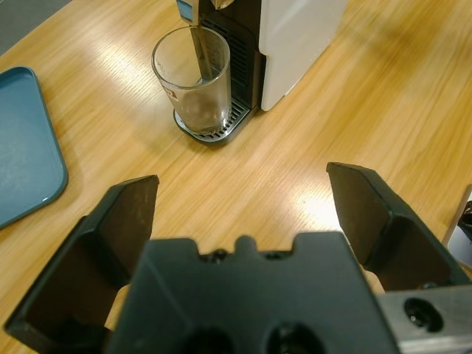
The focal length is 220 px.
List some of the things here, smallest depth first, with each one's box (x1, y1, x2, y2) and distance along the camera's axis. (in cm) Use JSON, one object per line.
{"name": "coffee machine", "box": [174, 0, 347, 143], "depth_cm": 19.9}
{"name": "clear glass cup", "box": [152, 27, 232, 134], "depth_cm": 23.4}
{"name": "blue tray", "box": [0, 66, 68, 228], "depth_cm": 28.2}

